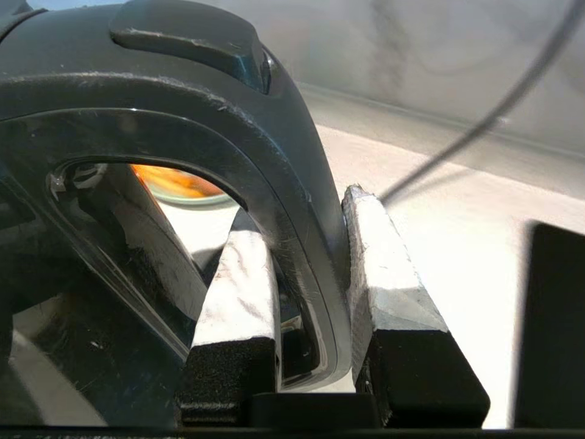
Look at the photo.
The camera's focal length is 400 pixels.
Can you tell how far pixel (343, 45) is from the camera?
43.3 cm
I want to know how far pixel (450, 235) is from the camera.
44.5 cm
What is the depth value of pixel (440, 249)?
43.4 cm
